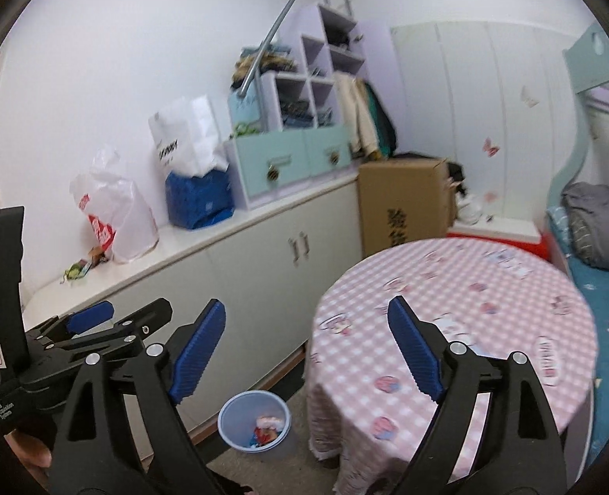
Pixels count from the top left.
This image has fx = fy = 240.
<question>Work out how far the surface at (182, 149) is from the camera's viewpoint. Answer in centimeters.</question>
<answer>The depth is 75.0 centimeters.</answer>
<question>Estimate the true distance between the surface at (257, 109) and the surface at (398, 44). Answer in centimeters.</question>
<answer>roughly 131.6 centimeters</answer>
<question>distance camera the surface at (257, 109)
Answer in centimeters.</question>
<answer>Close to 99.2 centimeters.</answer>
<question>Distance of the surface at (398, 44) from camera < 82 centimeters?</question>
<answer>No</answer>
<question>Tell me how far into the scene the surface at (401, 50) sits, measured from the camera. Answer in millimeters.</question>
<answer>1251 millimeters from the camera.</answer>
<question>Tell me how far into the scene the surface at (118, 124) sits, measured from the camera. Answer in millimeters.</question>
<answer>The surface at (118, 124) sits about 734 millimeters away.</answer>
